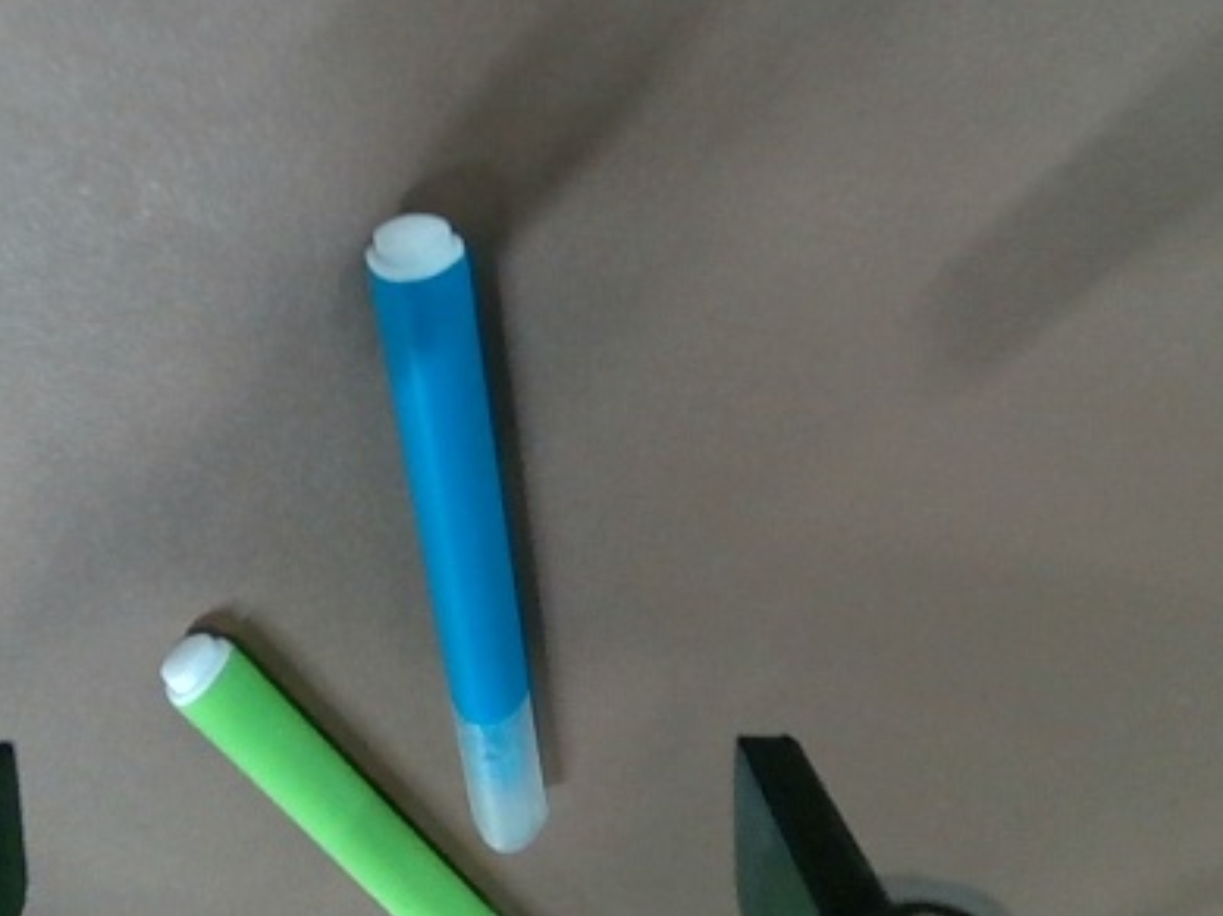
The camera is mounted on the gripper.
- distance camera the blue marker near 421,274
Give it in inches. Roughly is fine.
= 7
